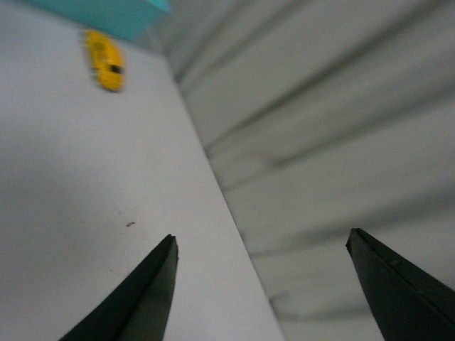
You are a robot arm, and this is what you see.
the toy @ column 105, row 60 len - 9 cm
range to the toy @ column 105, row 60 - 40 cm
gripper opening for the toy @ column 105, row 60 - 5 cm
